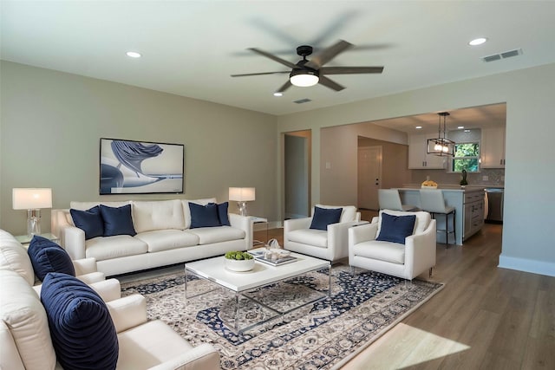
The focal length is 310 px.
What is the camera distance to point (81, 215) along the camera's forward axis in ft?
11.7

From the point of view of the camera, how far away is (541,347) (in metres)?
2.20

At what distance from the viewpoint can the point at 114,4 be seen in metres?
2.51

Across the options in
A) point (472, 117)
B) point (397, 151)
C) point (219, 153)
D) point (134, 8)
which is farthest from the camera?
point (397, 151)

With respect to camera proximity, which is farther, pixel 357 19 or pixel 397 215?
pixel 397 215

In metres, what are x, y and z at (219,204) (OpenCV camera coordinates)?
(-0.90, 0.31, 4.77)

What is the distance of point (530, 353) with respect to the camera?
2.13 m

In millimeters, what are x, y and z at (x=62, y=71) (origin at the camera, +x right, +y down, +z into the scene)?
(-2893, -1525, 4125)

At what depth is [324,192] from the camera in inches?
263

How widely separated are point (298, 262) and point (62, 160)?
3532 mm

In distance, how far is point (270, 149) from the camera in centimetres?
689

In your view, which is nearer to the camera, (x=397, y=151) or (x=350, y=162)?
(x=350, y=162)

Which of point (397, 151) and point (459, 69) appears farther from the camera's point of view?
point (397, 151)

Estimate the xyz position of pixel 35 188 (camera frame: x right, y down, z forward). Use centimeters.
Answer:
(-296, 4, 375)

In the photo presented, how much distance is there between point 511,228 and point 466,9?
2.95 meters

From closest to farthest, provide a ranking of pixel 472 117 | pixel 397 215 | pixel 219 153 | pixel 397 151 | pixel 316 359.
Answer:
pixel 316 359, pixel 397 215, pixel 219 153, pixel 472 117, pixel 397 151

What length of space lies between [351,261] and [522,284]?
1879 millimetres

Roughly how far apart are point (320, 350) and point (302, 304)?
74cm

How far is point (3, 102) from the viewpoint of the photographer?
3.74 m

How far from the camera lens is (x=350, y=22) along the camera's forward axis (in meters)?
2.80

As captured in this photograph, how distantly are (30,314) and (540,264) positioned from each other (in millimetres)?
5023

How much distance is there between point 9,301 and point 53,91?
403 centimetres

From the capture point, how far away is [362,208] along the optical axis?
35.1ft
